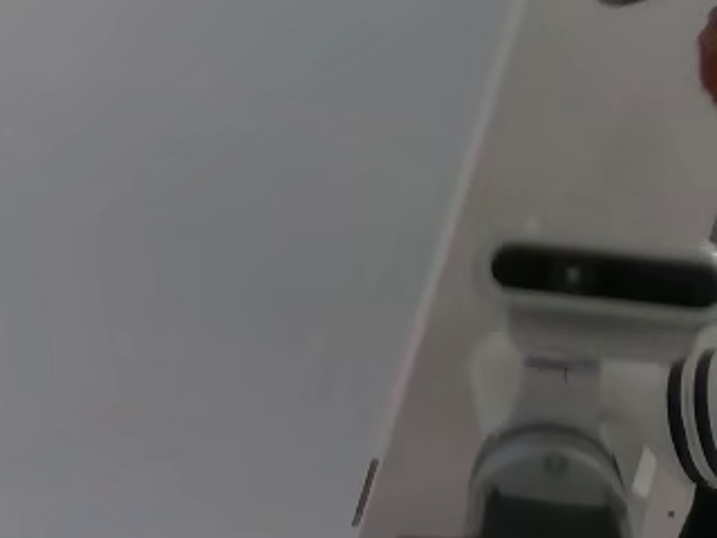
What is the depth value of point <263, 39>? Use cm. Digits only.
83.2
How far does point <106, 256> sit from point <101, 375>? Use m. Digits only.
0.074
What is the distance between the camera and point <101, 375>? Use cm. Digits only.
85.5
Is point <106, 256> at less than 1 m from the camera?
Yep.
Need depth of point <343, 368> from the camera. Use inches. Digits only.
33.4
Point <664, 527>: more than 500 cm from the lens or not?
Nope.
